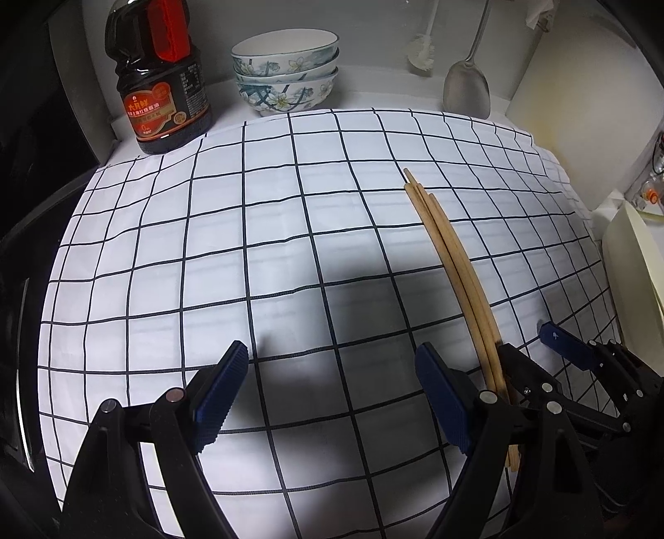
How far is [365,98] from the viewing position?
30.1 cm

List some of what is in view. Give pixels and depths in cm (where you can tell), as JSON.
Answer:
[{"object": "chopsticks", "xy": [453, 257], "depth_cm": 17.5}, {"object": "cream container", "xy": [631, 281]}, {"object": "brush", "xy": [423, 49]}, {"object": "metal spatula", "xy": [467, 87], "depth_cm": 24.2}, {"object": "dark sauce bottle", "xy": [160, 83]}, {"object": "pale board", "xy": [580, 103]}]

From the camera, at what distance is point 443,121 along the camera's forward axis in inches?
9.84

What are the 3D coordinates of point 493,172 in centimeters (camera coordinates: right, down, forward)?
(19.3, -12.5, 24.1)

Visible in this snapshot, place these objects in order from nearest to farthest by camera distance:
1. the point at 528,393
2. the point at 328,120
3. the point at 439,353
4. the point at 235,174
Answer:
the point at 528,393, the point at 439,353, the point at 235,174, the point at 328,120

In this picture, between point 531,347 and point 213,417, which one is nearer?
point 213,417

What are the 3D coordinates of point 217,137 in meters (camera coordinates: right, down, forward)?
(-0.116, -0.142, 0.211)

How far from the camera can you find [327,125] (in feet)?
0.73

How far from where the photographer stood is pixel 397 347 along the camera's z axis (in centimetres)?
14.5

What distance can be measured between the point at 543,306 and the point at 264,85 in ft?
1.09

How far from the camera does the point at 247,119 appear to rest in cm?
25.4

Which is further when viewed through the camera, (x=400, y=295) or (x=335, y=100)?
(x=335, y=100)

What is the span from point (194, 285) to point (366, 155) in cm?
18.7

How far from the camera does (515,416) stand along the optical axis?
0.06 m

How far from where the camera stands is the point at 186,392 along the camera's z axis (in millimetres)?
70

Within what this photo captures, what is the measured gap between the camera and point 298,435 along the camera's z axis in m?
0.12

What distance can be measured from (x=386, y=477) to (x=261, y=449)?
7.1cm

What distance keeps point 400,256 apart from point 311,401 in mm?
112
